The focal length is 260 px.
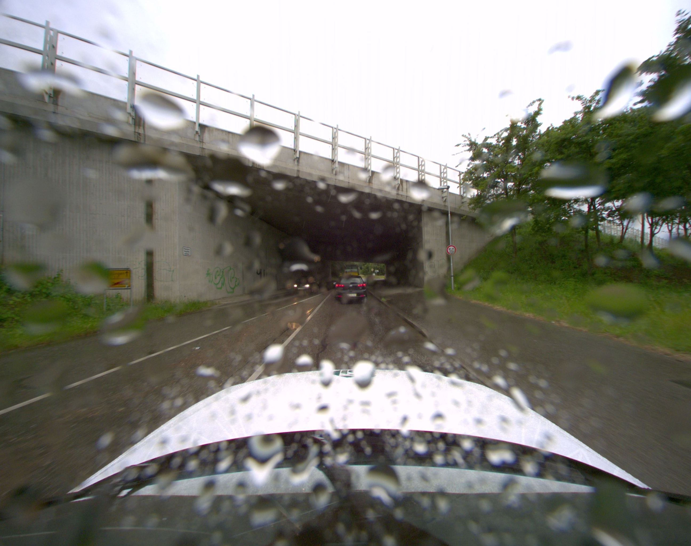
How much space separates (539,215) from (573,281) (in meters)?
4.51

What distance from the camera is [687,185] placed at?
28.8ft

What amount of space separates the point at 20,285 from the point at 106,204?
15.6ft

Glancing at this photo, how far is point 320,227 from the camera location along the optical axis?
27904 mm

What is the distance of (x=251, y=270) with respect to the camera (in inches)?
824

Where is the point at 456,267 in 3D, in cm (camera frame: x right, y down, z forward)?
(947, -34, 2309)

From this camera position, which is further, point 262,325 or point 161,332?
point 161,332

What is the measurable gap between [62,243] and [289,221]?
16359 millimetres

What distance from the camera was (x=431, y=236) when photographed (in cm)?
2180

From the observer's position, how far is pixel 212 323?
8307 mm

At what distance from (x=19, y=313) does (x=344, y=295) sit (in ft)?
35.4

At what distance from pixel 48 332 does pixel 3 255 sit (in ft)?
24.3

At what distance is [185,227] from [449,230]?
19771 millimetres

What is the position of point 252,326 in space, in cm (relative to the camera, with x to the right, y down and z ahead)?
(-289, 161, 764)

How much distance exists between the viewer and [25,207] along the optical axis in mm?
10400

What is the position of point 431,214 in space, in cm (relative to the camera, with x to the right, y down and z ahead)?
(685, -474, 2182)

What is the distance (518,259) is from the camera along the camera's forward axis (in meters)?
19.7

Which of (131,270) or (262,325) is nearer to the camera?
(262,325)

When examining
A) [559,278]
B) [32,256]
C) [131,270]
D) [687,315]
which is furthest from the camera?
[559,278]

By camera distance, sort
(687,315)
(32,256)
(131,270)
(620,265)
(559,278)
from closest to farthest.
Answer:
(687,315), (131,270), (32,256), (559,278), (620,265)

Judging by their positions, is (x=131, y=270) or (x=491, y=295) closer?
(x=131, y=270)

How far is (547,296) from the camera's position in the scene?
10.1 m

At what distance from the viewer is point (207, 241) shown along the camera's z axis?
1537 centimetres
